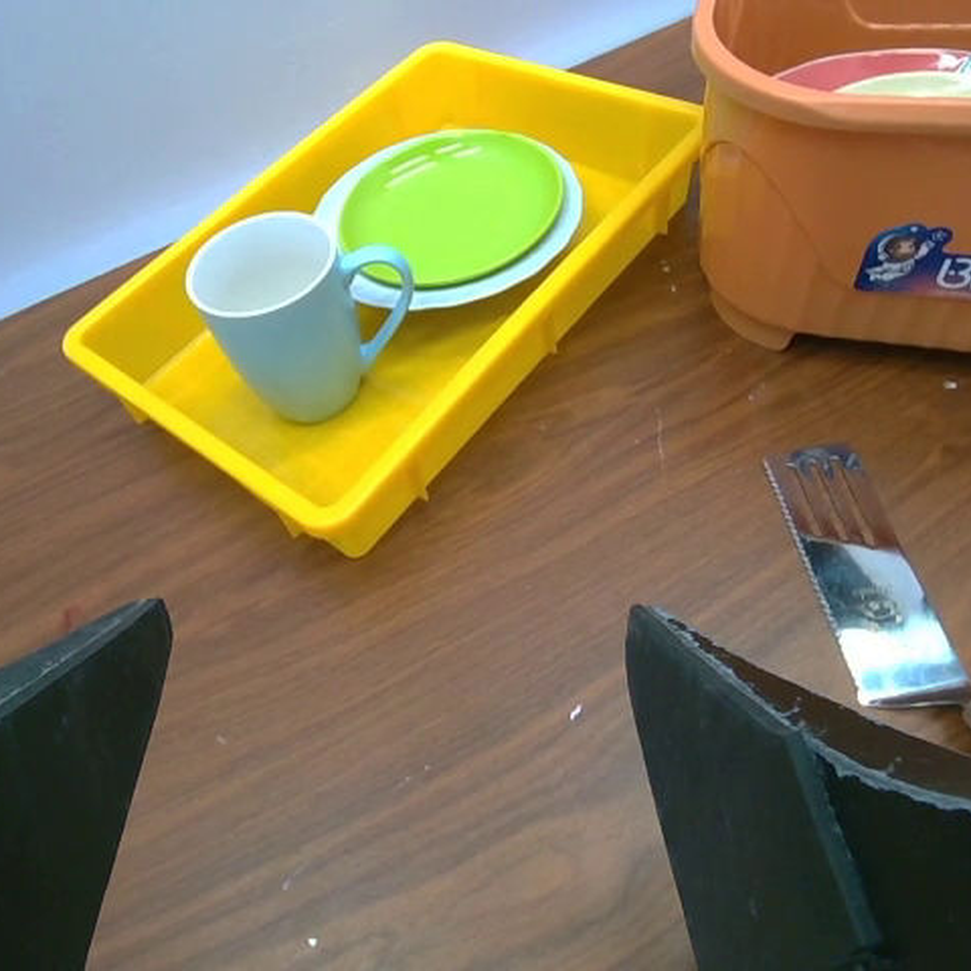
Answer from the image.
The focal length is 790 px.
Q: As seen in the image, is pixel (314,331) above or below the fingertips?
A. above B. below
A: A. above
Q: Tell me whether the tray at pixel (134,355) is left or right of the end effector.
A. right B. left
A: B. left
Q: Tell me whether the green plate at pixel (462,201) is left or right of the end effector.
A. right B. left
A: A. right
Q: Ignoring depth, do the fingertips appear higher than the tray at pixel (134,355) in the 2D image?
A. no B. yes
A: A. no
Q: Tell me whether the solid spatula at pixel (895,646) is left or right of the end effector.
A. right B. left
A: A. right
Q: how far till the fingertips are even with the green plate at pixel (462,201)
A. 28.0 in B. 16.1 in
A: B. 16.1 in
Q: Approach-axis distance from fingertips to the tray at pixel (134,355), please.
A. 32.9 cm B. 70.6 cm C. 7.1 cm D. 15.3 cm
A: A. 32.9 cm
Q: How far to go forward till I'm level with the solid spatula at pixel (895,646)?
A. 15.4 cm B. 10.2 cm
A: B. 10.2 cm
